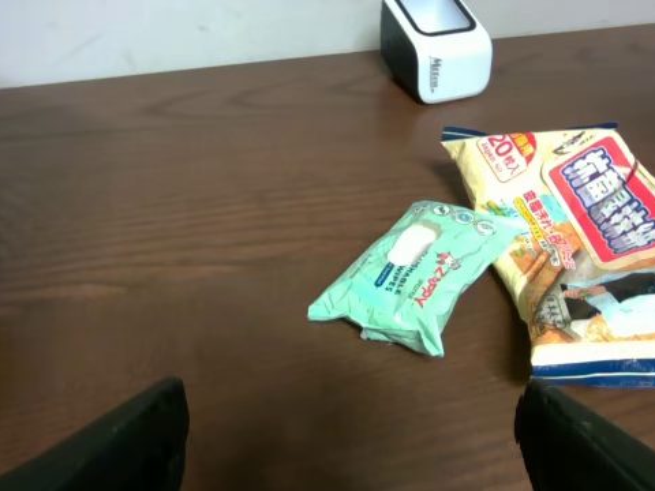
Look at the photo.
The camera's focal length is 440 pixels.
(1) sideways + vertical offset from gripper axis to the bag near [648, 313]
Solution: right: 14.2 cm and down: 4.8 cm
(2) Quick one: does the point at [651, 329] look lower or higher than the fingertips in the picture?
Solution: higher
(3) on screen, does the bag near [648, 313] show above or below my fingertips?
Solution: above
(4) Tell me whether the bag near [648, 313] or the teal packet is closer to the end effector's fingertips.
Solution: teal packet
